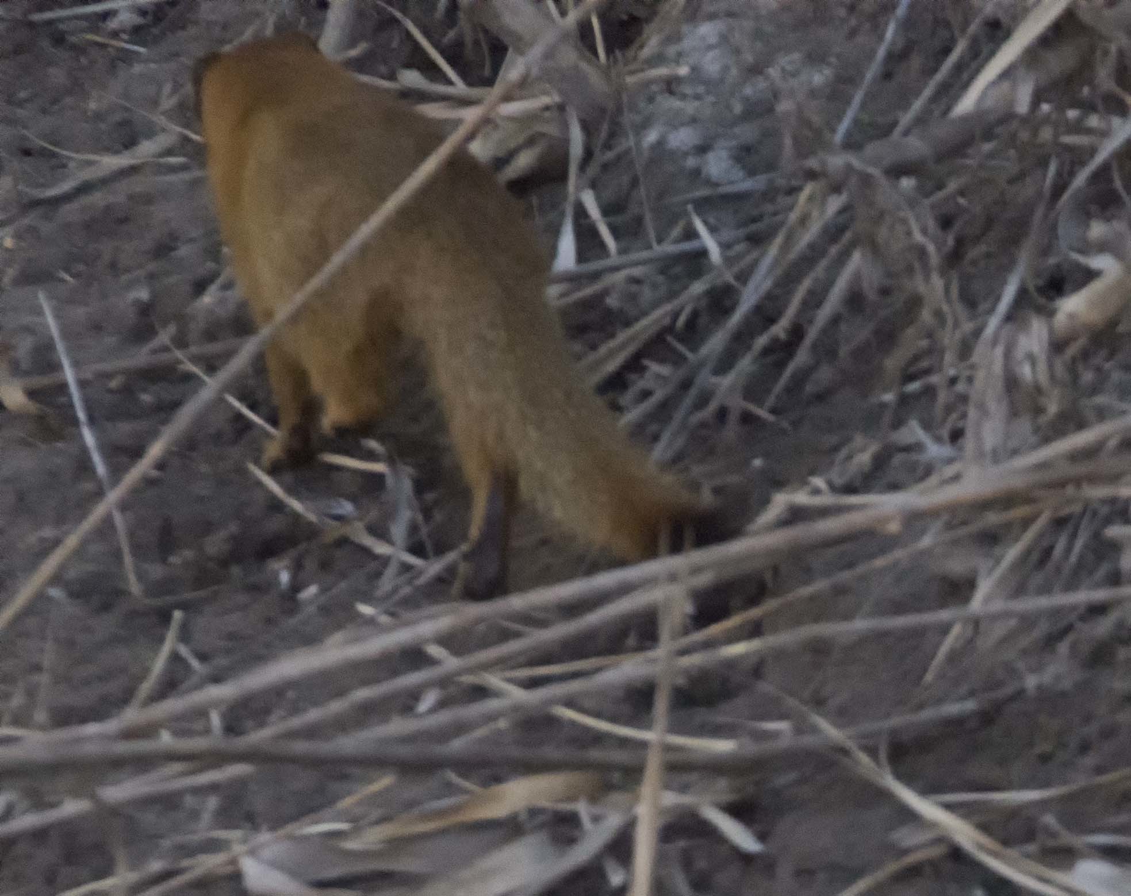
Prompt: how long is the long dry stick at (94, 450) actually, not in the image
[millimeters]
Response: About 214 mm.

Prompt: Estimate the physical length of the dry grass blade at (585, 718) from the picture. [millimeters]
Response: About 174 mm.

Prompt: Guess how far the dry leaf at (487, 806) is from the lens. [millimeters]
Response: About 1071 mm.

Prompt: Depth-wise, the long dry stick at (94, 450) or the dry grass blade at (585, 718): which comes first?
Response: The dry grass blade.

